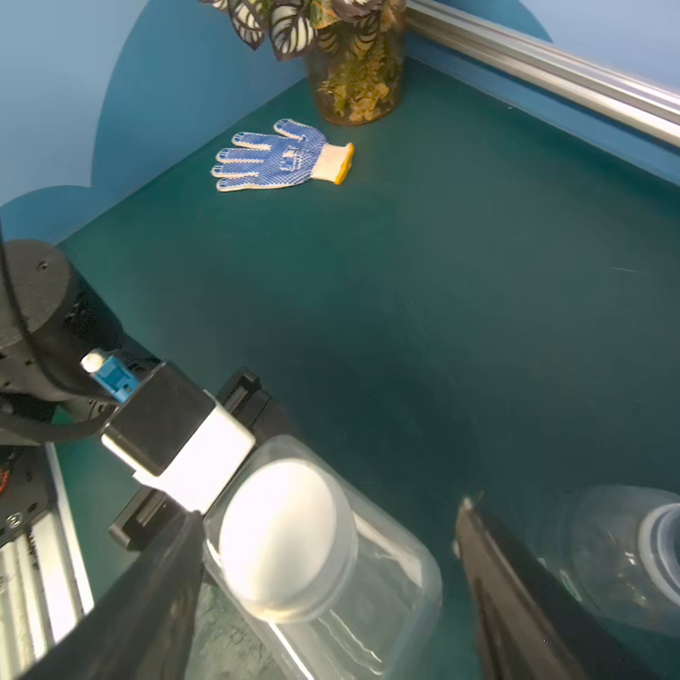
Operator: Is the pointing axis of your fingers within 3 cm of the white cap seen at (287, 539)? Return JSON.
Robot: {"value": true}
